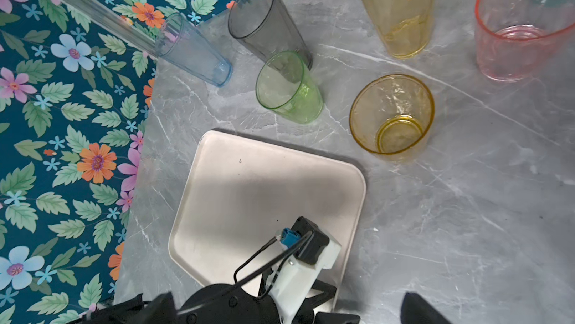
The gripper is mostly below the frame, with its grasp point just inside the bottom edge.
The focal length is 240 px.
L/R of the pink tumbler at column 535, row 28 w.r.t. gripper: Right
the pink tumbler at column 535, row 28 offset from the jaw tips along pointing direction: 24.3 cm
